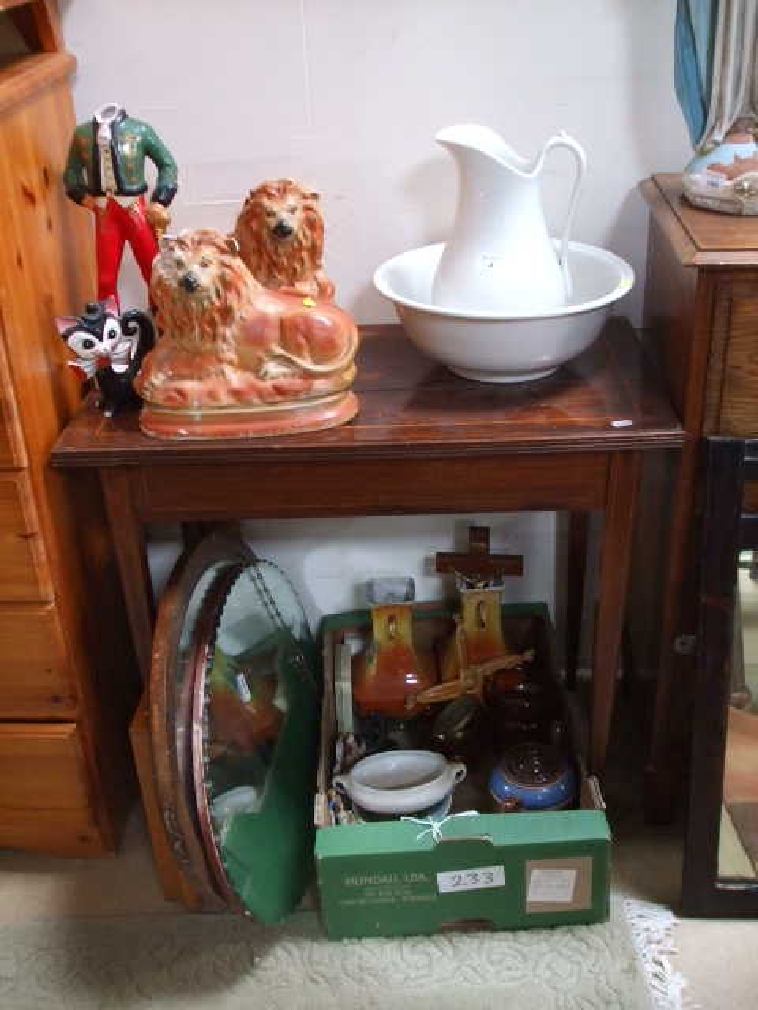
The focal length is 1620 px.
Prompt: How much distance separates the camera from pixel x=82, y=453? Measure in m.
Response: 2.16 m

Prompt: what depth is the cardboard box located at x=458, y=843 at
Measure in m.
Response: 2.24 m

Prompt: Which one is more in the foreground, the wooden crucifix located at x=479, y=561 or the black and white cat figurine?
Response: the black and white cat figurine

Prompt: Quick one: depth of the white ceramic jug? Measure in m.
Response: 2.20 m

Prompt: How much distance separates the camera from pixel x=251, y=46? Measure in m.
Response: 2.36 m

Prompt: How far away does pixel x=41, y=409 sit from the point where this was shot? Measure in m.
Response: 2.21 m

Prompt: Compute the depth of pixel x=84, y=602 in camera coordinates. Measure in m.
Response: 2.39 m

